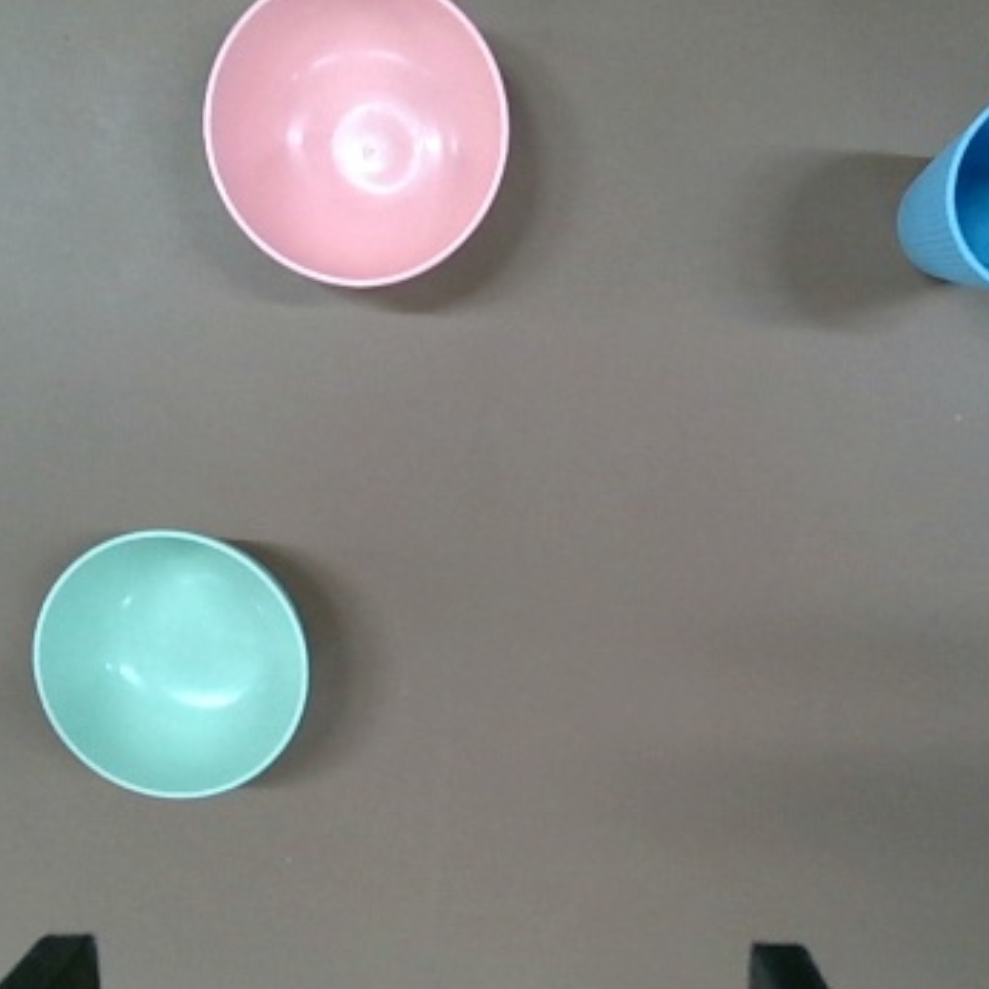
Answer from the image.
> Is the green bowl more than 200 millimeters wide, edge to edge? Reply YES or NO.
NO
